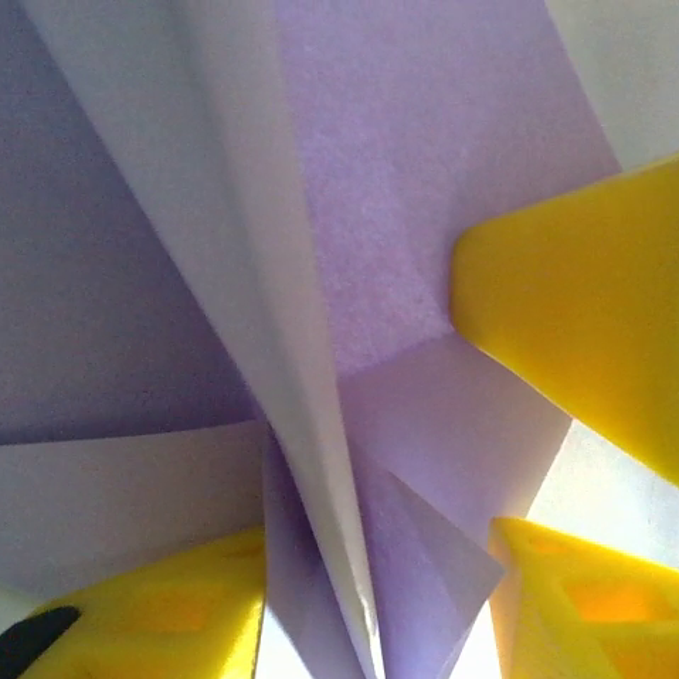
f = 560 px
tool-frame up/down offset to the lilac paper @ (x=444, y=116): 6.4 centimetres up
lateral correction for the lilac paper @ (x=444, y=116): 0.9 centimetres right
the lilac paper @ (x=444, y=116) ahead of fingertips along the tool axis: 4.2 centimetres
